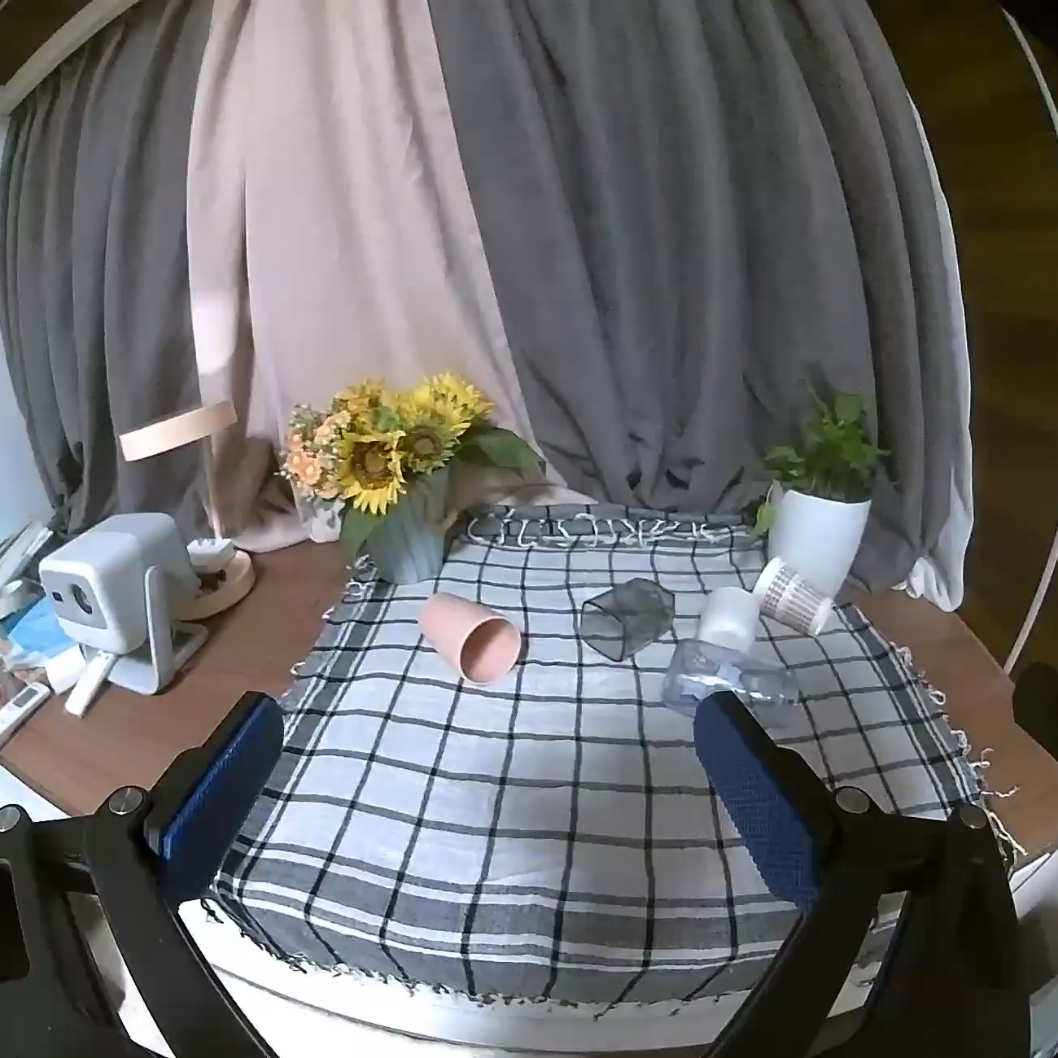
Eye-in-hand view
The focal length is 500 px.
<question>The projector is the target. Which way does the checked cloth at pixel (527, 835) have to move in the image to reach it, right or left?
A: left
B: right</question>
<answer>A</answer>
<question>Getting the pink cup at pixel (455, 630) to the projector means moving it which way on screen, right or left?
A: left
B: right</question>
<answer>A</answer>
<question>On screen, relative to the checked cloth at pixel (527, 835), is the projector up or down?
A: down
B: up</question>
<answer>B</answer>
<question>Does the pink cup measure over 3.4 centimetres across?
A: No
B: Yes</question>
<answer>B</answer>
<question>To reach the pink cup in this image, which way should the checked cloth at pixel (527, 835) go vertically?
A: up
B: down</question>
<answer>A</answer>
